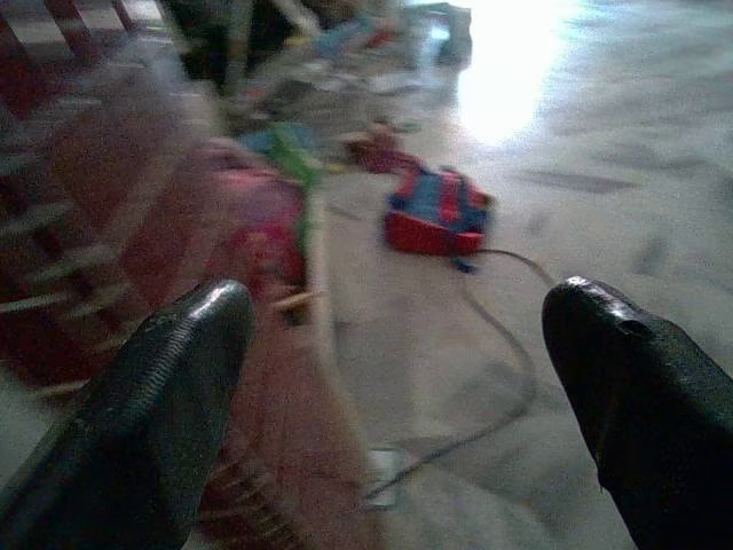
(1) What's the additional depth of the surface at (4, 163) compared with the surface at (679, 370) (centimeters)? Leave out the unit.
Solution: 7.0
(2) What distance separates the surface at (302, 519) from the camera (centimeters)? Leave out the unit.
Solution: 35.1
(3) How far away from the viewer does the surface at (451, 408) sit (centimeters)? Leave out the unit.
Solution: 83.4
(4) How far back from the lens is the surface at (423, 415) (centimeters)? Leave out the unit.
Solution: 83.5
